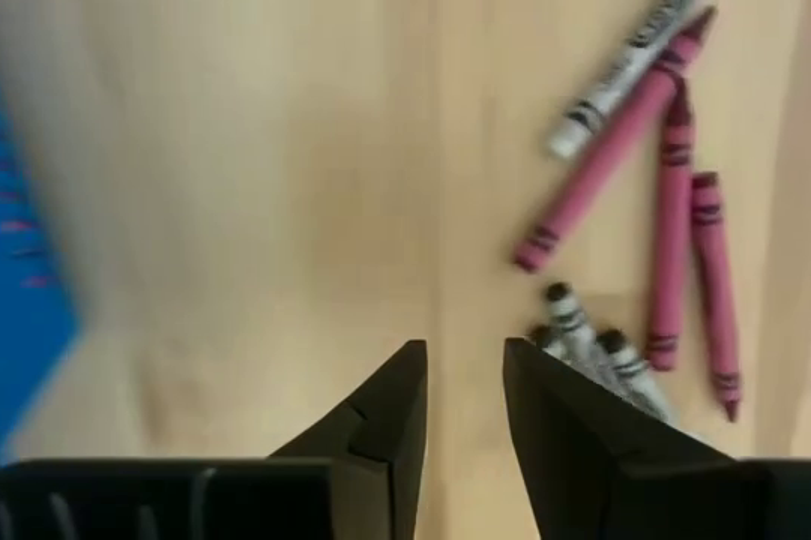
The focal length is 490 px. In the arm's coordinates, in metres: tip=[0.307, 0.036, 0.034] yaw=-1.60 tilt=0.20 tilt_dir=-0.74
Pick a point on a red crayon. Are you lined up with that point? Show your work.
Red crayon: at (657, 89)
Where the gripper would land: (441, 305)
Offset right in the picture ≈ 0.060 m
Offset up in the picture ≈ 0.064 m
Picture right, in the arm's axes = (cos(yaw), sin(yaw)) = (cos(-1.60), sin(-1.60)) = (-0.029, -1.000)
Picture up, in the arm's axes = (-sin(yaw), cos(yaw)) = (1.000, -0.029)
Move = offset right × picture right + offset up × picture up = 0.060 × (-0.029, -1.000) + 0.064 × (1.000, -0.029) = (0.062, -0.062) m
New position = tip + move = (0.307, 0.036) + (0.062, -0.062) = (0.369, -0.026) m
Length of the move = √(0.062² + (-0.062)²) = 0.088 m
Lined up (within 0.02 m)? 0.088 ≥ 0.02, so no
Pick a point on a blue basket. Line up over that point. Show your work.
Blue basket: at (12, 324)
Where the gripper would land: (441, 305)
Offset right in the picture ≈ -0.103 m
Offset up in the picture ≈ 0.007 m, ignoring height (the point only appears below the landing spot because of the viewpoint)
Picture right, in the arm's axes = (cos(yaw), sin(yaw)) = (cos(-1.60), sin(-1.60)) = (-0.029, -1.000)
Picture up, in the arm's axes = (-sin(yaw), cos(yaw)) = (1.000, -0.029)
Move = offset right × picture right + offset up × picture up = -0.103 × (-0.029, -1.000) + 0.007 × (1.000, -0.029) = (0.010, 0.103) m
New position = tip + move = (0.307, 0.036) + (0.010, 0.103) = (0.317, 0.139) m
Length of the move = √(0.010² + 0.103²) = 0.103 m
Already lined up (within 0.02 m)? 0.103 ≥ 0.02, so no
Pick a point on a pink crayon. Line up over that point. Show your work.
Pink crayon: at (706, 194)
Where the gripper would land: (441, 305)
Offset right in the picture ≈ 0.081 m
Offset up in the picture ≈ 0.034 m
Picture right, in the arm's axes = (cos(yaw), sin(yaw)) = (cos(-1.60), sin(-1.60)) = (-0.029, -1.000)
Picture up, in the arm's axes = (-sin(yaw), cos(yaw)) = (1.000, -0.029)
Move = offset right × picture right + offset up × picture up = 0.081 × (-0.029, -1.000) + 0.034 × (1.000, -0.029) = (0.032, -0.082) m
New position = tip + move = (0.307, 0.036) + (0.032, -0.082) = (0.339, -0.046) m
Length of the move = √(0.032² + (-0.082)²) = 0.088 m
Already lined up (within 0.02 m)? 0.088 ≥ 0.02, so no
